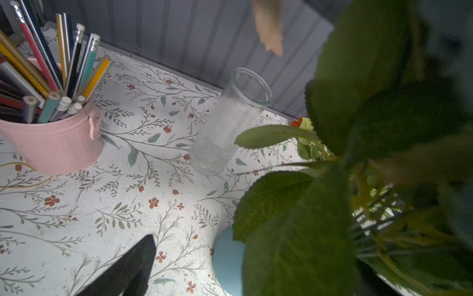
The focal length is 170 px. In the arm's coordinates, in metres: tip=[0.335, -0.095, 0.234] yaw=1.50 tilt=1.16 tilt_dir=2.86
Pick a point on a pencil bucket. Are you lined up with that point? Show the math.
Pencil bucket: at (58, 146)
Spot straight below the gripper: (172, 269)
Error right in the image ≈ -0.172 m
Error up in the image ≈ 0.110 m
Image right, in the arm's axes = (cos(yaw), sin(yaw)) = (cos(1.50), sin(1.50)) = (0.071, 0.997)
Image up, in the arm's axes = (-sin(yaw), cos(yaw)) = (-0.997, 0.071)
Move = error right × image right + error up × image up = -0.172 × (0.071, 0.997) + 0.110 × (-0.997, 0.071) = (-0.122, -0.164) m
Target = tip + move = (0.335, -0.095) + (-0.122, -0.164) = (0.213, -0.259) m
Distance to move = √((-0.122)² + (-0.164)²) = 0.204 m
Lined up (within 0.02 m)? 0.204 ≥ 0.02, so no
